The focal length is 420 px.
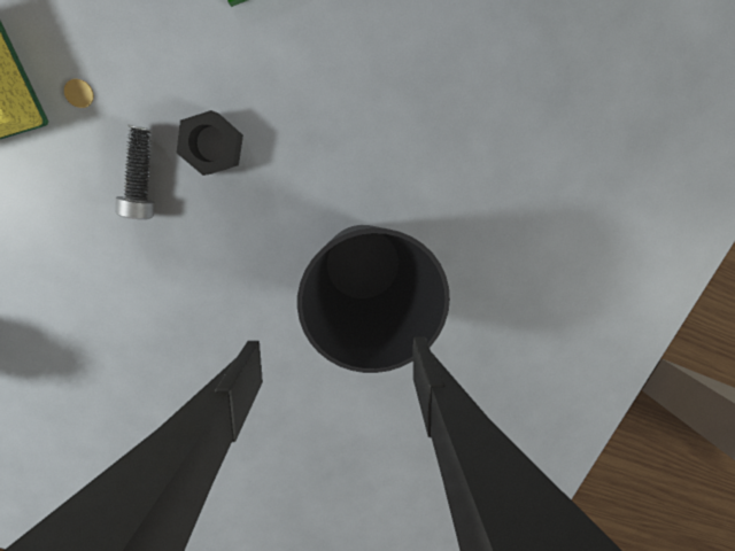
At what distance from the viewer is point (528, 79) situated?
0.317m

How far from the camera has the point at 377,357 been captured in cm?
27.3

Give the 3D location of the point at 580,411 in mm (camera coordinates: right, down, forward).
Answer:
(202, 129, 402)

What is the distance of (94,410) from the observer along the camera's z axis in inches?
14.22

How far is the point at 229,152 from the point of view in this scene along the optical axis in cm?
29.5

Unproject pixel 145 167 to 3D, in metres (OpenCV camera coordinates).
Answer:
(-0.157, -0.077, 0.299)

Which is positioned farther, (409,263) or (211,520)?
(211,520)

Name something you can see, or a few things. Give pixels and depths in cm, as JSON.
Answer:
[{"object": "nut", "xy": [191, 142], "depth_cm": 29.7}, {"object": "coin", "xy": [78, 93], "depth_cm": 29.4}, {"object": "bolt", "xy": [137, 177], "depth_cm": 29.7}, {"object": "cup", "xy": [372, 299], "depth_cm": 34.6}]

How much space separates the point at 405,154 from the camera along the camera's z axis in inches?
12.79

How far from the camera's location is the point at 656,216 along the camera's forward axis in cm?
35.5

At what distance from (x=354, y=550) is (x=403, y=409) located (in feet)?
0.543

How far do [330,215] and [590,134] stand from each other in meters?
0.214

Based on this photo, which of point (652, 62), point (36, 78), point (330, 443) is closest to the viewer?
point (36, 78)

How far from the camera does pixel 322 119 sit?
0.313 m

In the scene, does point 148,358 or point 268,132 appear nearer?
point 268,132

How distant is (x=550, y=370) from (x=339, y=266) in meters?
0.217

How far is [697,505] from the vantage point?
1.279 m

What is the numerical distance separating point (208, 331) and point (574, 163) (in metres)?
0.326
